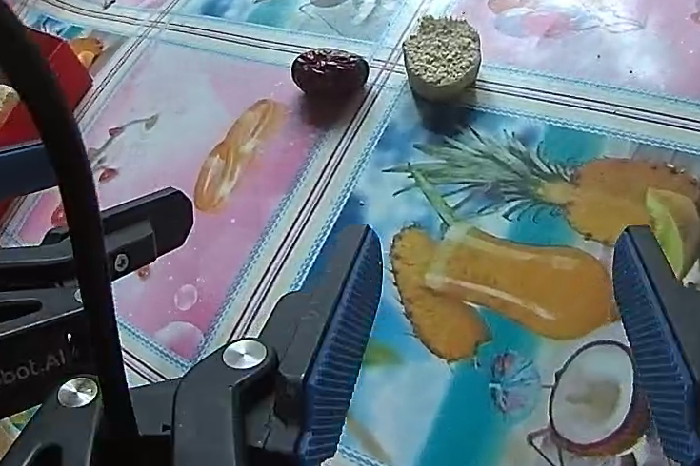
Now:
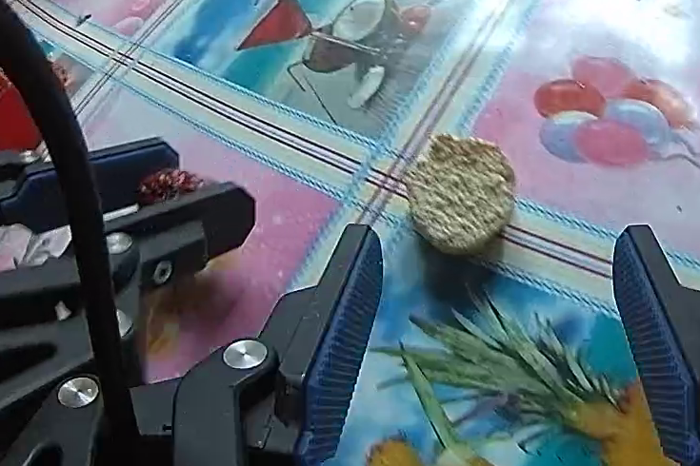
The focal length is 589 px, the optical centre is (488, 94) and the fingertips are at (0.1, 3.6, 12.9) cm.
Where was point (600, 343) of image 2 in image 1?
[552, 143]
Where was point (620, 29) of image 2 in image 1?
out of view
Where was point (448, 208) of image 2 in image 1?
[434, 62]
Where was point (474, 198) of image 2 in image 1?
[453, 53]
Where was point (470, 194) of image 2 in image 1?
[449, 51]
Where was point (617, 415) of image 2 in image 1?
[572, 187]
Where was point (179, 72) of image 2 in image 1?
[208, 24]
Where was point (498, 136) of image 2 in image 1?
[464, 28]
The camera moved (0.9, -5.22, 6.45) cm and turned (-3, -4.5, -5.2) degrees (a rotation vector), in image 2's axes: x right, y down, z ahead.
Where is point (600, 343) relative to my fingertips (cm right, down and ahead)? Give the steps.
Match in image 1: (552, 143)
Lens distortion: too large to triangulate
Estimated depth ≈ 13.3 cm
Right of the camera ≈ 2.7 cm
Down from the camera ≈ 6.1 cm
Offset = (right, down, depth) - fingertips = (2.7, 6.1, 13.3) - (0.1, 3.6, 12.9) = (2.6, 2.5, 0.4) cm
Would closing now pinch that exact spot? no
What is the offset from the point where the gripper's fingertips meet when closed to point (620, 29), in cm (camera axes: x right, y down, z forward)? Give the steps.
Match in image 1: out of view, so can't triangulate
Estimated depth ≈ 19.6 cm
Right of the camera = (x - centre x) * depth / focal length = (620 - 488) * 19.6 / 589 = 4.4 cm
Down from the camera = (y - centre y) * depth / focal length = (29 - 94) * 19.6 / 589 = -2.2 cm
Offset = (right, down, depth) - fingertips = (4.4, -2.2, 19.6) - (0.1, 3.6, 12.9) = (4.3, -5.8, 6.7) cm
Would closing now pinch that exact spot? no
